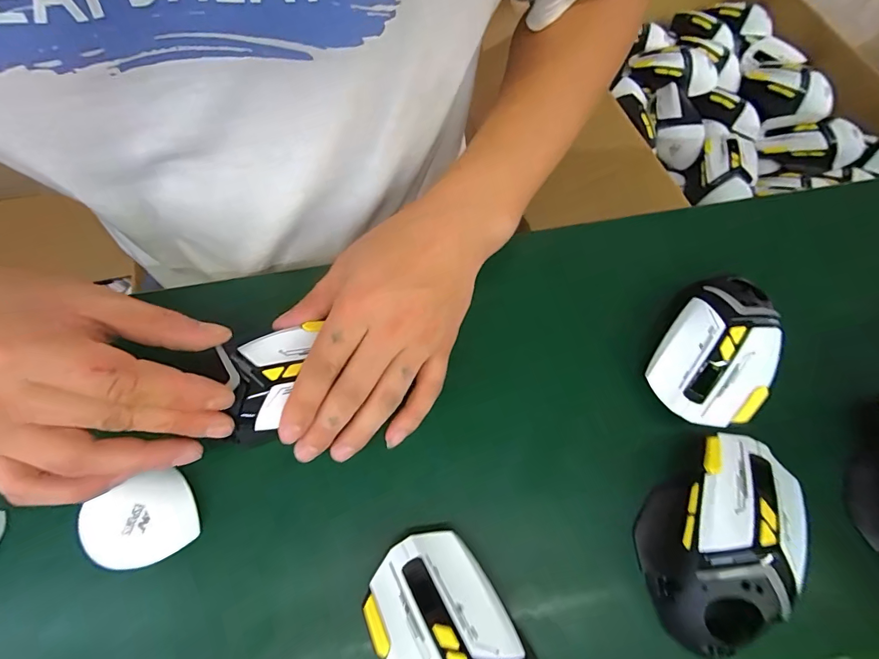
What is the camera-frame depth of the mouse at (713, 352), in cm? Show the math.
Edges: (757, 286), (684, 420)
Actual size parallel to the image plane ~ 10.0 cm
Size in the image = sqrt((757 - 684)**2 + (420 - 286)**2) = 153 px
Focal length ~ 400 px
Distance = focal length * actual size / size in the image = 400 * 10.0 / 153 = 26.1 cm
